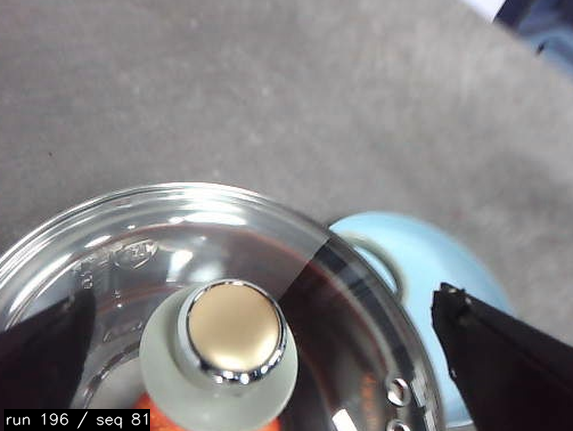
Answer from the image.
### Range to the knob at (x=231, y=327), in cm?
21.5 centimetres

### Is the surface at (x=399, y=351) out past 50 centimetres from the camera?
nope

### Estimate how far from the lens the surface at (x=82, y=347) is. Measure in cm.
12.2 centimetres

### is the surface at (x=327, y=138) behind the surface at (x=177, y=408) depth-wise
yep

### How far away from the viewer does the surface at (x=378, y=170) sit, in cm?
60.8 centimetres

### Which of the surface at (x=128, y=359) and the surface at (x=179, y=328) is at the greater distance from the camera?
the surface at (x=128, y=359)

